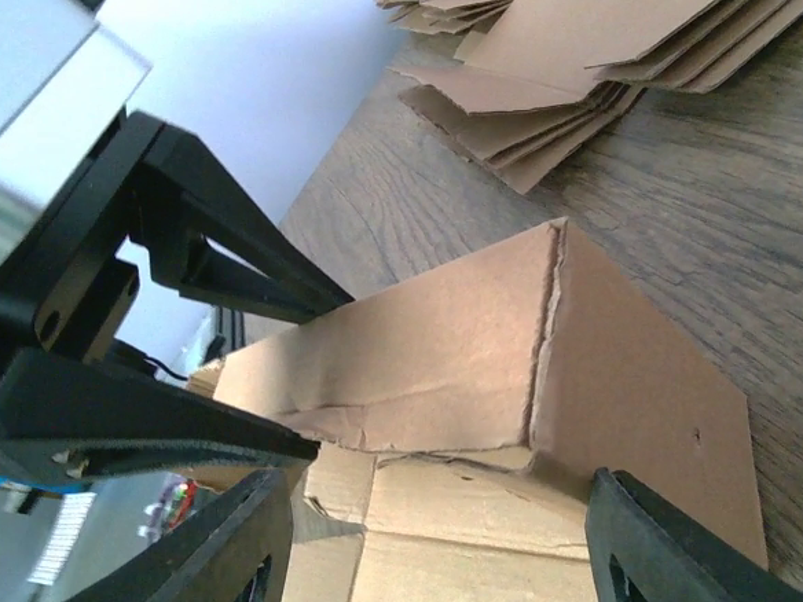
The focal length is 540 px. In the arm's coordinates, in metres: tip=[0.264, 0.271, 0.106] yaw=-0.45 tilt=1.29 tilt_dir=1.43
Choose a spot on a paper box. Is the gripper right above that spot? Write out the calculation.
Paper box: pixel (517, 369)
Going straight down, the gripper lands at: (691, 598)
Offset right in the image ≈ 0.017 m (measured parallel to the ground, though from here the point appears left of the landing spot)
Offset up in the image ≈ 0.022 m
Image right, in the arm's axes = (cos(yaw), sin(yaw)) = (cos(-0.45), sin(-0.45)) = (0.900, -0.435)
Image up, in the arm's axes = (-sin(yaw), cos(yaw)) = (0.435, 0.900)
Move = offset right × image right + offset up × image up = 0.017 × (0.900, -0.435) + 0.022 × (0.435, 0.900) = (0.025, 0.012) m
New position = tip + move = (0.264, 0.271) + (0.025, 0.012) = (0.289, 0.283) m
Distance to move = √(0.025² + 0.012²) = 0.028 m
Lined up (within 0.02 m)? 0.028 ≥ 0.02, so no
